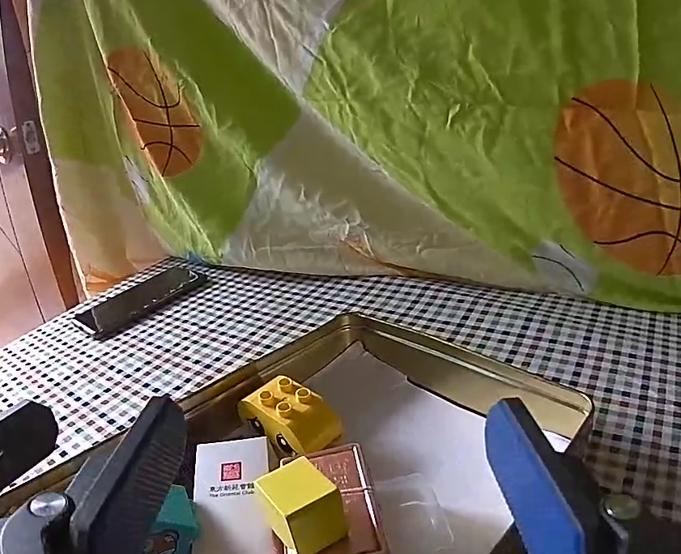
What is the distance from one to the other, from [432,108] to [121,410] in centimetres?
35.8

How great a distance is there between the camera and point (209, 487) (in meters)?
0.230

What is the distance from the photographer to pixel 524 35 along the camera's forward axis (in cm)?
33.5

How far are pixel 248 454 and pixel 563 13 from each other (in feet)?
1.219

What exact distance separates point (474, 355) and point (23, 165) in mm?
728

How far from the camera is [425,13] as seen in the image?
364 millimetres

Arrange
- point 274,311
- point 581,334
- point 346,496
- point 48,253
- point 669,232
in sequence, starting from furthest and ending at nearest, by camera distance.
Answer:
point 48,253
point 274,311
point 581,334
point 669,232
point 346,496

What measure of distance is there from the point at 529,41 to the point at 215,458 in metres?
0.361

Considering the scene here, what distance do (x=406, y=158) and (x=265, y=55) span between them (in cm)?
17.7

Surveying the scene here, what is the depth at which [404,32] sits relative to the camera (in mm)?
379

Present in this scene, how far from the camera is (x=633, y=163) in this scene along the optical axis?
1.101 feet

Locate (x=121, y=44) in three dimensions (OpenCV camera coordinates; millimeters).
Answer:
(-265, -281, 514)

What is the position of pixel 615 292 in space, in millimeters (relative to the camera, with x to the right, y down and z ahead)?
(251, 15, 406)

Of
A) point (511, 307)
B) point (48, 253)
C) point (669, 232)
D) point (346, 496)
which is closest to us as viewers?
point (346, 496)

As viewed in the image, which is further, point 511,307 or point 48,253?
point 48,253

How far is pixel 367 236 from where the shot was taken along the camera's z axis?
0.510m

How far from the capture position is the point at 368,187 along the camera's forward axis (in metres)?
0.484

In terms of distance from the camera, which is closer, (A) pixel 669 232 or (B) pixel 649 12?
(B) pixel 649 12

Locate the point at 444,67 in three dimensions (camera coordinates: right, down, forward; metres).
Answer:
(0.086, -0.171, 0.378)

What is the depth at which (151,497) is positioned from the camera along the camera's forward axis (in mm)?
93

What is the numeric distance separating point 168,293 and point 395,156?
0.297m

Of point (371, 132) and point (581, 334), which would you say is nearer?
point (581, 334)

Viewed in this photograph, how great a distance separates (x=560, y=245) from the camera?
0.406m
